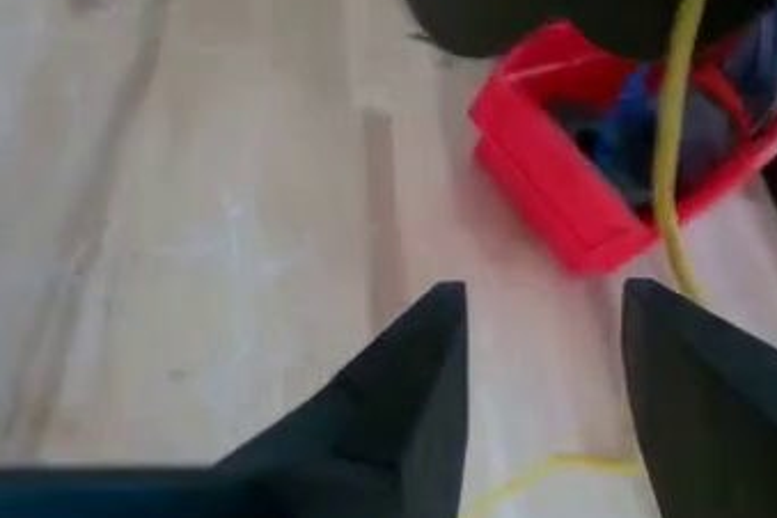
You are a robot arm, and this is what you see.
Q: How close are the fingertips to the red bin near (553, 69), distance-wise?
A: approximately 25 centimeters
